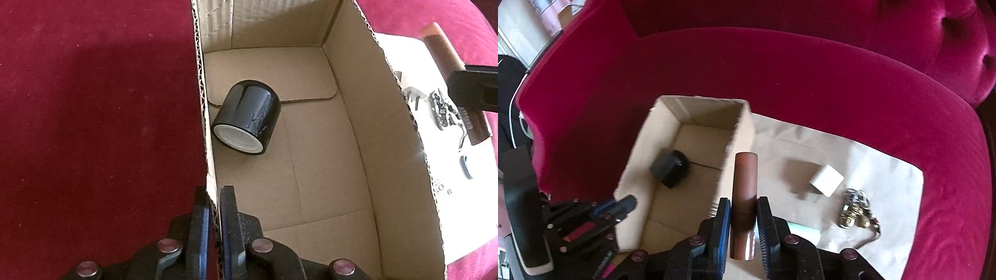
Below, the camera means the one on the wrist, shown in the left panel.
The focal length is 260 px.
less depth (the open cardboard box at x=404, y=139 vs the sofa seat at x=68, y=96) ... The open cardboard box.
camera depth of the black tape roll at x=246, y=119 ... 6.1 inches.
